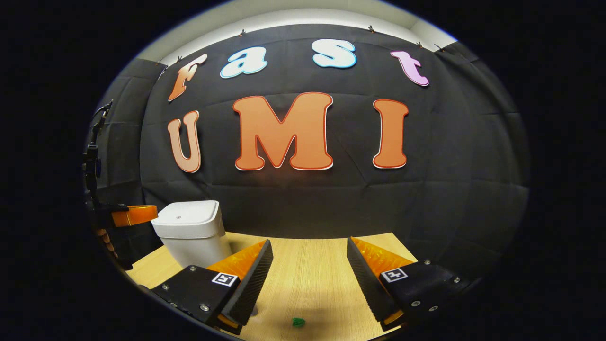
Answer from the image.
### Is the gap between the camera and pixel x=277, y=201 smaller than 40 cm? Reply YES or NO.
NO.

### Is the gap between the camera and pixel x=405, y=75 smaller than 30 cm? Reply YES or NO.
NO.

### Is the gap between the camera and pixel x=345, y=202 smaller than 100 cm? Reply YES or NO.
YES.

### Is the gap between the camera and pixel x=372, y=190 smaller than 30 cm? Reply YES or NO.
NO.

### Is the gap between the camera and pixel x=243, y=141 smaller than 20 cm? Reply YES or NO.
NO.

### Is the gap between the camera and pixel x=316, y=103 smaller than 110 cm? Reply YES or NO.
YES.

